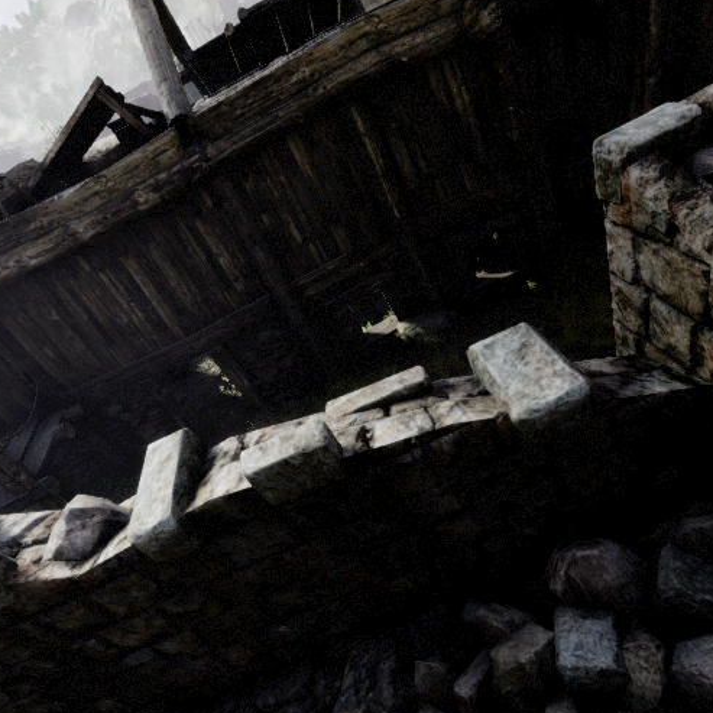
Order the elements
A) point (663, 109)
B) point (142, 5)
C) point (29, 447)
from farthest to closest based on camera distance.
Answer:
point (142, 5)
point (29, 447)
point (663, 109)

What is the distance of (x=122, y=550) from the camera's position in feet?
9.21

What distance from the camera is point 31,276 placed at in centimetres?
778

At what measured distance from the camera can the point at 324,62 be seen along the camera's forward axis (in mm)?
7203

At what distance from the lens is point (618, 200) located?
304 cm

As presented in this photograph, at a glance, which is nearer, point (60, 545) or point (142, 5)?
point (60, 545)

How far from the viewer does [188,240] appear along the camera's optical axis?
7984 mm

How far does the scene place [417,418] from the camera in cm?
286

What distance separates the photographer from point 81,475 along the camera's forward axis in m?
9.73

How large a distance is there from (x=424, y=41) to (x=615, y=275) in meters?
5.54

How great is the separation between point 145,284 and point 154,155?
2.08 meters

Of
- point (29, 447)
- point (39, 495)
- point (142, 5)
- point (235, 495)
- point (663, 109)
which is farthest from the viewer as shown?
point (142, 5)

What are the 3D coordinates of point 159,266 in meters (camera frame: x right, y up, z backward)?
(-3.40, 1.50, -8.09)

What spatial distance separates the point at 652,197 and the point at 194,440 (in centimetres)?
327

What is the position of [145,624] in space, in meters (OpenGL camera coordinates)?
(-1.59, -2.02, -3.29)

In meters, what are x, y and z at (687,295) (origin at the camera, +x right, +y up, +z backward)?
(1.94, 0.34, -2.79)

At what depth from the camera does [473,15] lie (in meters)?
7.14

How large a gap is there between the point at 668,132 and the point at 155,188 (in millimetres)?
6913

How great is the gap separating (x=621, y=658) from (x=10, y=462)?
26.6ft

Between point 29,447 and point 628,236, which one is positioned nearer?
point 628,236

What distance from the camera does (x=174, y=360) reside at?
8.84m

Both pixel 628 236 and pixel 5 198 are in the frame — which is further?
pixel 5 198

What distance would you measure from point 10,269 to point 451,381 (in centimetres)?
771
